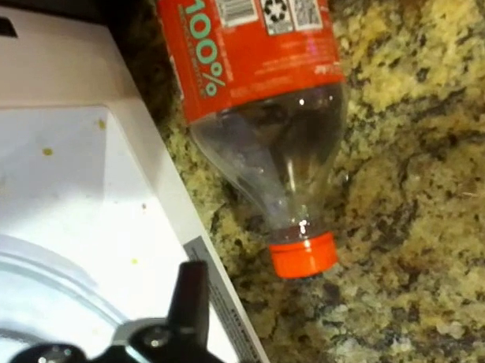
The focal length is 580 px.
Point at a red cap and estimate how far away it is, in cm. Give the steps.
Position in the image: (304, 257)
Edge pixels: (272, 264), (335, 250)
Span in the image = √((335 - 272)² + (264 - 250)²) = 65 px
Real span ≈ 2.9 cm
Distance = focal length × real span / span in the image = 580 × 2.9 / 65 = 25.9 cm
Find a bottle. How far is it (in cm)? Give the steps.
Position in the image: (247, 29)
Edge pixels: (187, 119), (342, 82)
Span in the image = √((342 - 187)² + (119 - 82)²) = 159 px
Real span ≈ 6.6 cm
Distance = focal length × real span / span in the image = 580 × 6.6 / 159 = 24.1 cm
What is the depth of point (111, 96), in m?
0.262
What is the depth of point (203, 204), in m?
0.317
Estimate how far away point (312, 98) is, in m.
0.229
